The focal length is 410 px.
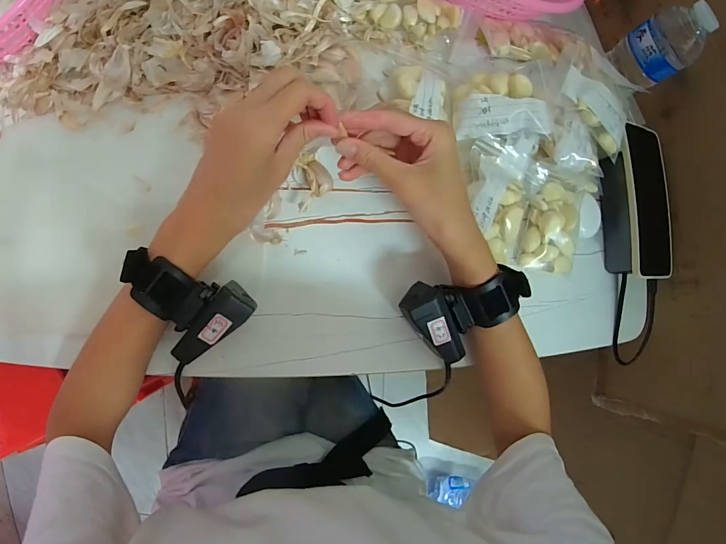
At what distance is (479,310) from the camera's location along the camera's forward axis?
1.009 feet

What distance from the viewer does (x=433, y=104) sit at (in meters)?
0.34

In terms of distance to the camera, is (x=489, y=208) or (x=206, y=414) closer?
(x=489, y=208)

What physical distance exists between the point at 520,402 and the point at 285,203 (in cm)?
27.1

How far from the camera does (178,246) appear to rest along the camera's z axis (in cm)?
24.7

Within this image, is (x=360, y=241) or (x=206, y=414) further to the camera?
(x=206, y=414)

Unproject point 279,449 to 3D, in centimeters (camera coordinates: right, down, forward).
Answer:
(-8.7, 20.4, 43.1)

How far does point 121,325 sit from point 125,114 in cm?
18.9

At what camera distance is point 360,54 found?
354 mm

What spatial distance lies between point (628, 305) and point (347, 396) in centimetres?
38.4

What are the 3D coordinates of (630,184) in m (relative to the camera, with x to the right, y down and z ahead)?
(0.296, -0.088, 0.365)

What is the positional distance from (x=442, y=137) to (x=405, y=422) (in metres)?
1.00

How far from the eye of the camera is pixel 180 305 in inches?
10.36

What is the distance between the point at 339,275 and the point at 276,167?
0.12 metres

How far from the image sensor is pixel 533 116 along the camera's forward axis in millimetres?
344

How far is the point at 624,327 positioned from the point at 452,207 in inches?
12.37

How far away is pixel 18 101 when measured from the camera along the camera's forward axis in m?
0.27

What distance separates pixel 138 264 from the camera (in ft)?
0.76

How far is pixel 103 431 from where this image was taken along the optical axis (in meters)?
0.26

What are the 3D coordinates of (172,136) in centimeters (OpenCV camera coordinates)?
(-15.8, -11.8, 30.7)

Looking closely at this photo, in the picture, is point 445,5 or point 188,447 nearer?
point 445,5
